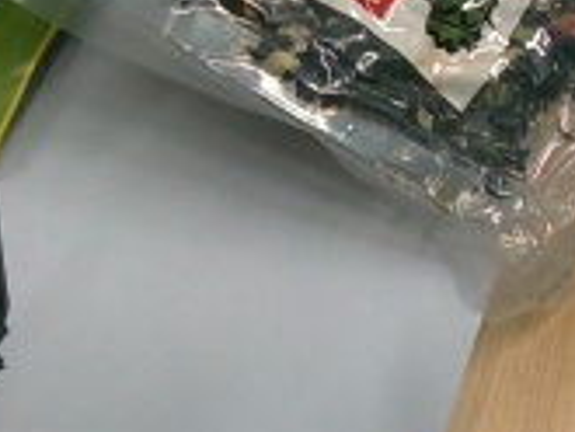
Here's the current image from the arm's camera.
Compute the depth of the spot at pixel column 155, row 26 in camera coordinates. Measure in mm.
The spot at pixel column 155, row 26 sits about 191mm away.
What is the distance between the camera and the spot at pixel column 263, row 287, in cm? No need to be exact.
It's about 20cm away.
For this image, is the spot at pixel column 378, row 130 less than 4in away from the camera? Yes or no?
no
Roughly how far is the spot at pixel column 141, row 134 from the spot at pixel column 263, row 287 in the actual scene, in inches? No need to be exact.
Around 3in, point to point.
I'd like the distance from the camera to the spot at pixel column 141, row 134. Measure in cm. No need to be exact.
Looks like 23cm.
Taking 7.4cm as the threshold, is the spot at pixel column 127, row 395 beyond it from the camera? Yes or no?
yes
